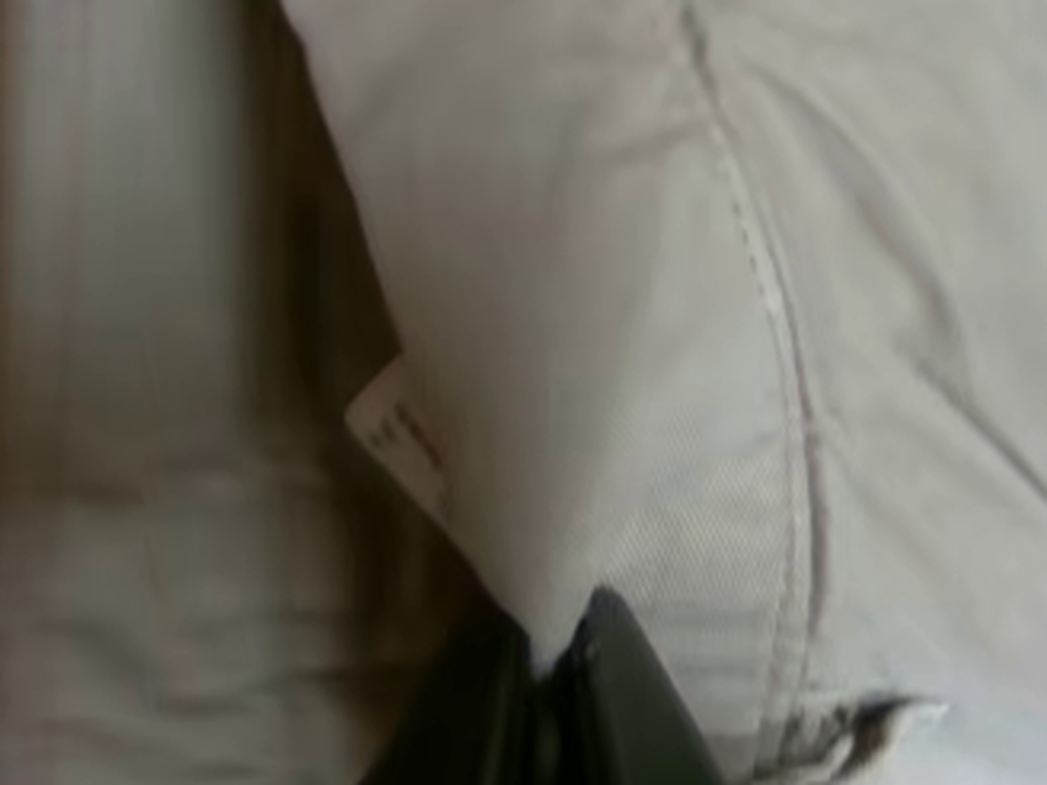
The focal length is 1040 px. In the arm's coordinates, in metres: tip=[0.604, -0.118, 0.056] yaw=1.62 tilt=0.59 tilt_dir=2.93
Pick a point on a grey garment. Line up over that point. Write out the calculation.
Grey garment: at (218, 579)
Going straight down, the gripper lands at: (487, 555)
Error right in the picture ≈ -0.035 m
Error up in the picture ≈ -0.004 m
Picture right, in the arm's axes = (cos(yaw), sin(yaw)) = (cos(1.62), sin(1.62)) = (-0.049, 0.999)
Picture up, in the arm's axes = (-sin(yaw), cos(yaw)) = (-0.999, -0.049)
Move = error right × picture right + error up × picture up = -0.035 × (-0.049, 0.999) + (-0.004) × (-0.999, -0.049) = (0.006, -0.035) m
Goal = tip + move = (0.604, -0.118) + (0.006, -0.035) = (0.610, -0.153) m
Length of the move = √(0.006² + (-0.035)²) = 0.036 m
Lined up before moving (within 0.02 m)? 0.036 ≥ 0.02, so no
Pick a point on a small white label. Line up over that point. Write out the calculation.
Small white label: at (381, 419)
Going straight down, the gripper lands at: (487, 555)
Error right in the picture ≈ -0.015 m
Error up in the picture ≈ 0.018 m
Picture right, in the arm's axes = (cos(yaw), sin(yaw)) = (cos(1.62), sin(1.62)) = (-0.049, 0.999)
Picture up, in the arm's axes = (-sin(yaw), cos(yaw)) = (-0.999, -0.049)
Move = error right × picture right + error up × picture up = -0.015 × (-0.049, 0.999) + 0.018 × (-0.999, -0.049) = (-0.017, -0.016) m
Goal = tip + move = (0.604, -0.118) + (-0.017, -0.016) = (0.587, -0.134) m
Length of the move = √((-0.017)² + (-0.016)²) = 0.023 m
Lined up before moving (within 0.02 m)? 0.023 ≥ 0.02, so no
